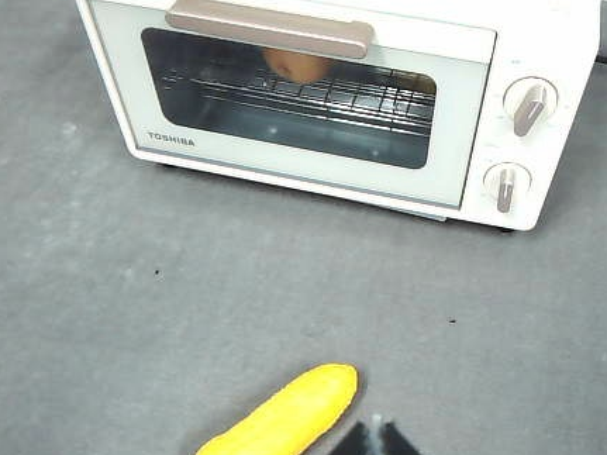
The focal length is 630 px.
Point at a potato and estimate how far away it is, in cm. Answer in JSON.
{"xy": [300, 68], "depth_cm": 47.0}
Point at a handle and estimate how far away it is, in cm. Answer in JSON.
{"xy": [193, 13], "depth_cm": 41.1}
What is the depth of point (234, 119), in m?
0.519
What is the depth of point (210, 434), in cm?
44.9
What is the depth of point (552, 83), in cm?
42.4
